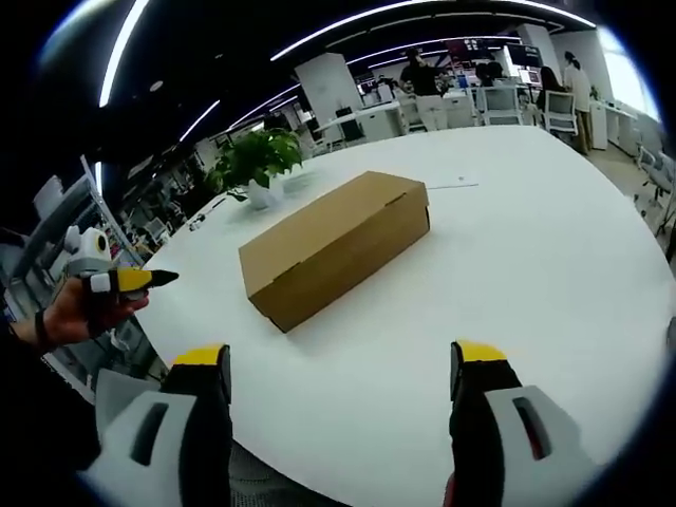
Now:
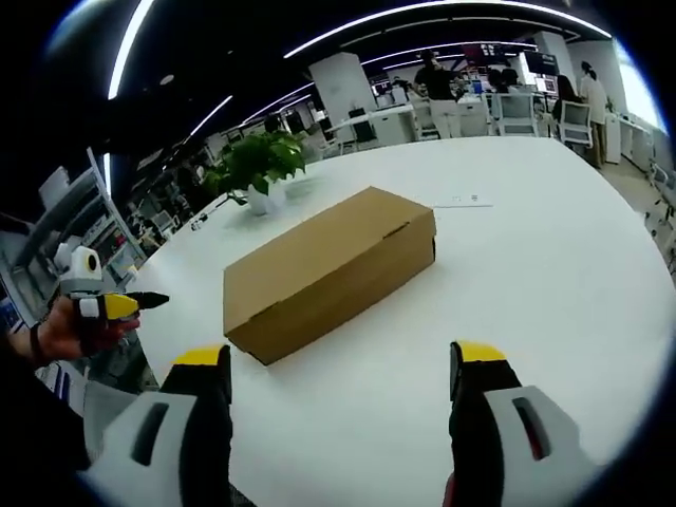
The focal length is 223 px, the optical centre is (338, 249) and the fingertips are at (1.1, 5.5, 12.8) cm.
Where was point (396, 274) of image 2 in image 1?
[395, 241]
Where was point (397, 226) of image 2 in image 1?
[396, 196]
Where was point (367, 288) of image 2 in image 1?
[370, 253]
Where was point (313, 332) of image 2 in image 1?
[324, 298]
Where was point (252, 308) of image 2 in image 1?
[274, 273]
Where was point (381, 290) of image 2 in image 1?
[383, 257]
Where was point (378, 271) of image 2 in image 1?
[379, 238]
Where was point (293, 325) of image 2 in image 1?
[309, 288]
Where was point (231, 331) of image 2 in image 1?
[255, 294]
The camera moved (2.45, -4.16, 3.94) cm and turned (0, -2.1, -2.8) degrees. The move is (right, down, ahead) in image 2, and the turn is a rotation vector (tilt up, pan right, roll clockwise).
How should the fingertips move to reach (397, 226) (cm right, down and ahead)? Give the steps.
In image 1: (396, 196)
Lens distortion: too large to triangulate
Depth by eye ≈ 25.9 cm
Right of the camera ≈ 7.0 cm
Down from the camera ≈ -2.8 cm
Offset = (right, down, depth) - fingertips = (7.0, -2.8, 25.9) - (1.1, 5.5, 12.8) = (5.9, -8.3, 13.1) cm
Between the fingers? no
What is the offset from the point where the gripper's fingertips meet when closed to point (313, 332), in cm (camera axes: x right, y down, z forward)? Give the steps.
In image 1: (324, 298)
Lens distortion: too large to triangulate
Depth by eye ≈ 27.2 cm
Right of the camera ≈ -3.3 cm
Down from the camera ≈ 10.6 cm
Offset = (right, down, depth) - fingertips = (-3.3, 10.6, 27.2) - (1.1, 5.5, 12.8) = (-4.4, 5.1, 14.4) cm
Between the fingers? no
